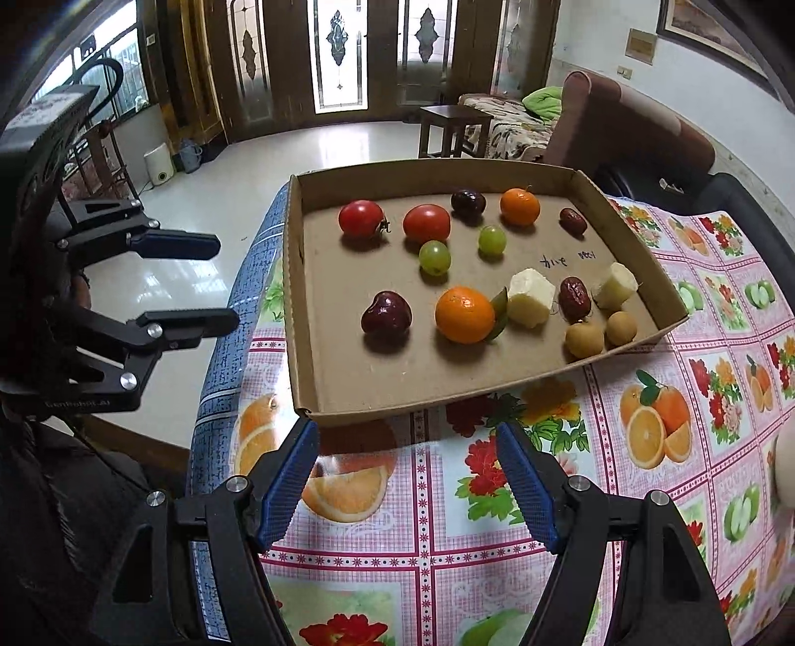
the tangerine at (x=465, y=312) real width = 0.03 metres
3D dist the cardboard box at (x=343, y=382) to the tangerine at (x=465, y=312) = 0.08 metres
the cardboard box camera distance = 0.17 metres
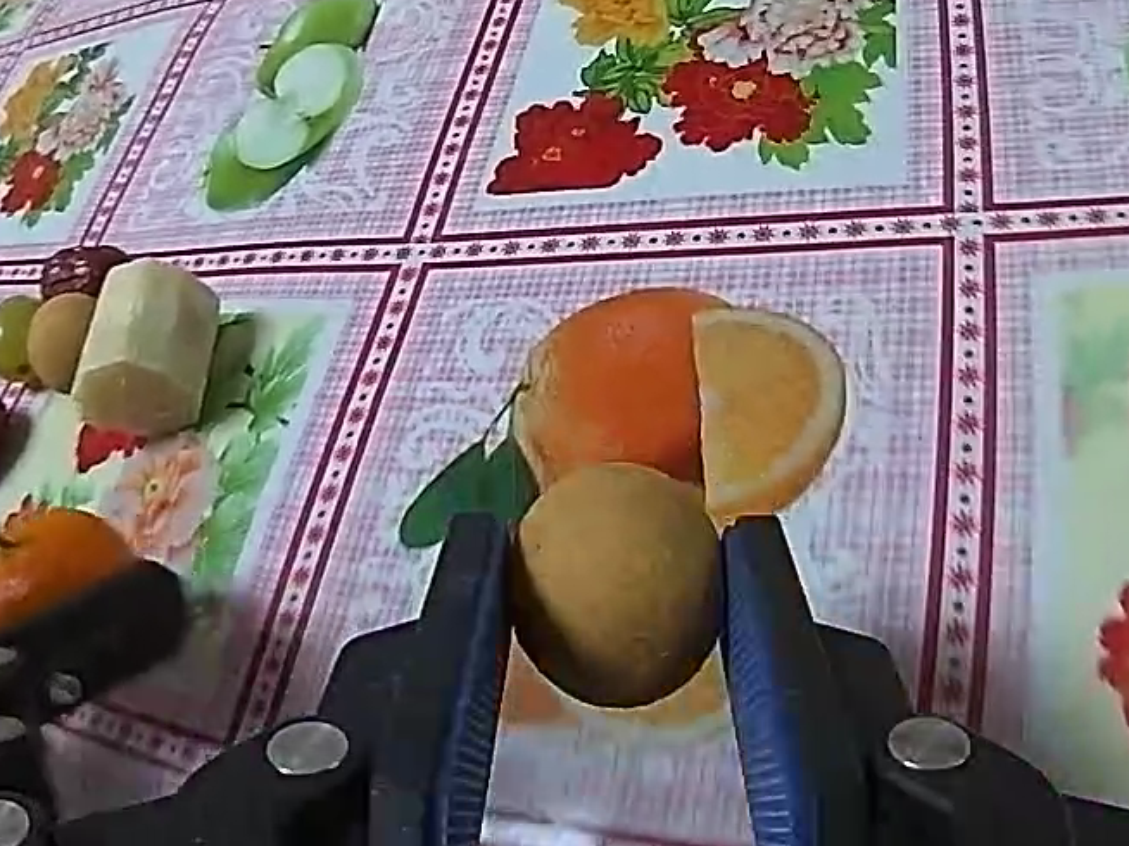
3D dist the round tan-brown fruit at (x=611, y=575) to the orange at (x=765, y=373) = 0.09 metres
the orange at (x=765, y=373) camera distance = 0.19 metres
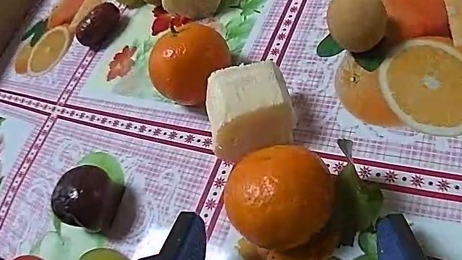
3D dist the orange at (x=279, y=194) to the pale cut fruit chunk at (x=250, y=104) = 0.04 metres
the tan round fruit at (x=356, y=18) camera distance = 0.16 metres
